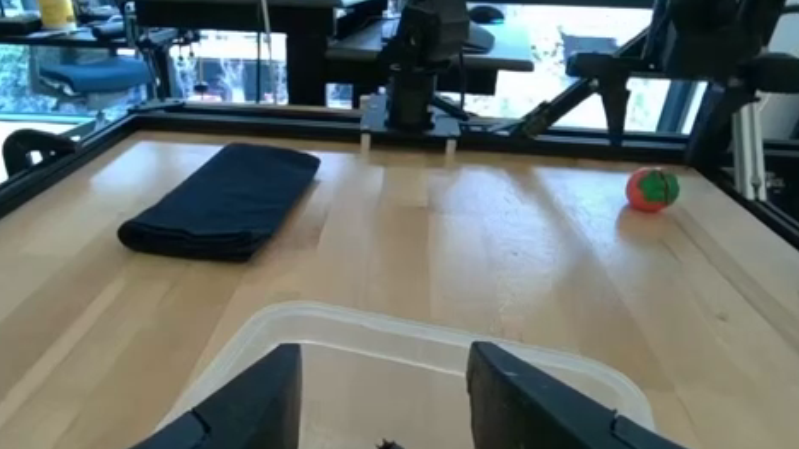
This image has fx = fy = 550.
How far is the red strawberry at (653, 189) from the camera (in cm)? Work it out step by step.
Actual span ≈ 4.3 cm
Edges: (653, 168), (653, 210)
Span in pixels = 210 − 168 = 42 px
Depth = focal length × actual span ÷ span in pixels = 550 × 4.3 ÷ 42 = 56.3 cm
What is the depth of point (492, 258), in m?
0.46
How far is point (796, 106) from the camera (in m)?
3.16
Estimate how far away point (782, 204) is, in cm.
69.1
